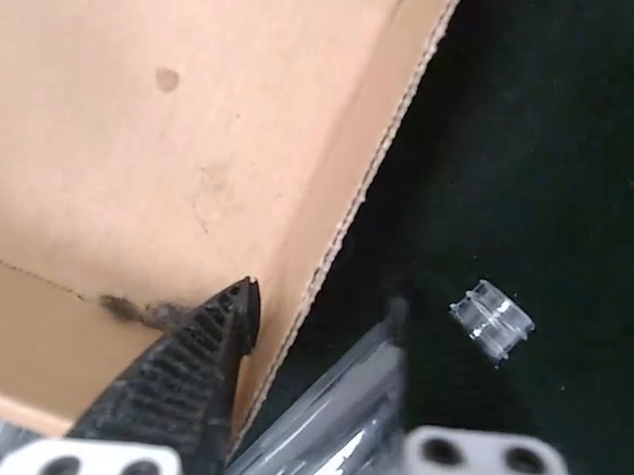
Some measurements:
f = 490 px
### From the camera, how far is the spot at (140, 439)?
81 millimetres.

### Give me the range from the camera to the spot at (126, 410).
86 millimetres.

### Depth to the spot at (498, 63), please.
141 millimetres.

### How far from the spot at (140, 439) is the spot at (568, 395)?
140 millimetres.

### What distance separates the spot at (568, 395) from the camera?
163 millimetres.

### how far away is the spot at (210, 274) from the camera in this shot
139 millimetres.

